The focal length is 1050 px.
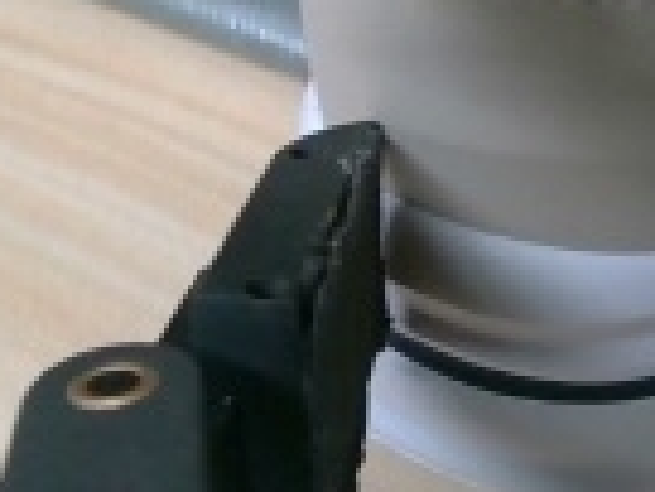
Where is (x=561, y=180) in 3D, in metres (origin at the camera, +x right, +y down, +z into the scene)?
(0.022, -0.006, 0.098)

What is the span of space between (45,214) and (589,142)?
13.2 centimetres

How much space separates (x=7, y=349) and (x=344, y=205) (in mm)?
119

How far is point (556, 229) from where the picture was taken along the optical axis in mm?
106

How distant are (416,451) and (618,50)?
8.0 centimetres

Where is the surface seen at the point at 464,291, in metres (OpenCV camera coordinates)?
(0.015, 0.005, 0.114)

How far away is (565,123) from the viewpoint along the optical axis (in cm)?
9.2

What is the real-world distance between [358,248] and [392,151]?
0.02 m

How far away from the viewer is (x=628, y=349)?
0.11m

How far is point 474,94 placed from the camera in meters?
0.09

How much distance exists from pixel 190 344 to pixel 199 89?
133 mm

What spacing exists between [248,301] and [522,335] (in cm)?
4.8

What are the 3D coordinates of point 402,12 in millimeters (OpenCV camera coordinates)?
(7, -21, 93)

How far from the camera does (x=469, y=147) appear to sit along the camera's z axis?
9.9 centimetres

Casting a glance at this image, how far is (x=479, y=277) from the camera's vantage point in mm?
112

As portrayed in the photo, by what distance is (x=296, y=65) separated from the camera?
0.19 m

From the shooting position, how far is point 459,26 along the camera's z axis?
0.09m

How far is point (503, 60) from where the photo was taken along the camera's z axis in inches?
3.55
